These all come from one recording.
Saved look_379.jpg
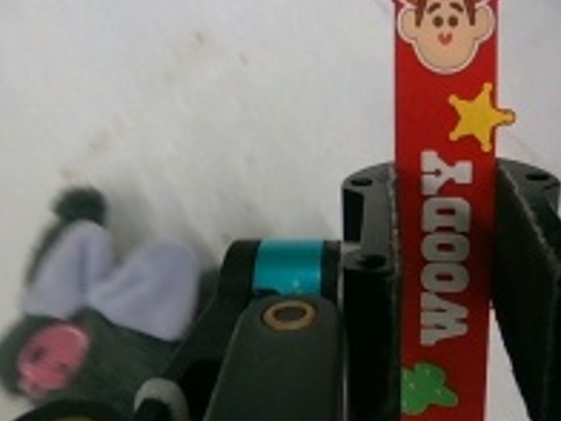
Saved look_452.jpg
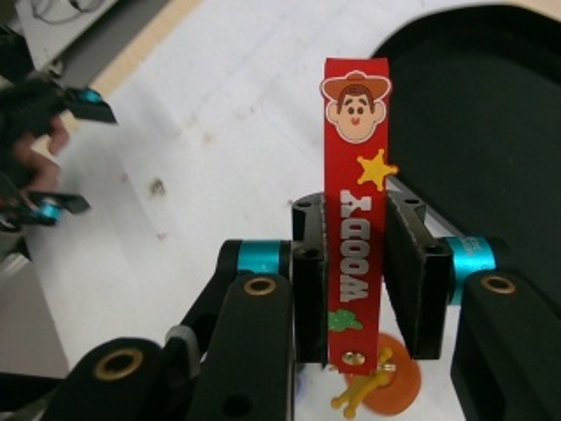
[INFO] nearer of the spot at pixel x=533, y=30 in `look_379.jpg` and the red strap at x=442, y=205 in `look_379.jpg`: The red strap at x=442, y=205 in `look_379.jpg`
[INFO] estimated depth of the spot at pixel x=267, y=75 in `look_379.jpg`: 20.9 centimeters
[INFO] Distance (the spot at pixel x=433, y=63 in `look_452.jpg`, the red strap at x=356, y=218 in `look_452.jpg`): 26.3 centimeters
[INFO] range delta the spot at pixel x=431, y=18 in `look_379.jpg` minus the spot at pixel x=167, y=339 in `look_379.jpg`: -8.1 centimeters
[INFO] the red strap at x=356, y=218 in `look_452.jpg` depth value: 10.0 centimeters
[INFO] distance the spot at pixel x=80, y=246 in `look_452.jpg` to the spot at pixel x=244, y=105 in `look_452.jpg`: 23.2 centimeters
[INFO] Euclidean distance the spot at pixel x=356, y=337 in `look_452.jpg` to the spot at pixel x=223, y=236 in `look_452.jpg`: 24.3 centimeters
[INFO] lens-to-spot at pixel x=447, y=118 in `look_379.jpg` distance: 9.3 centimeters
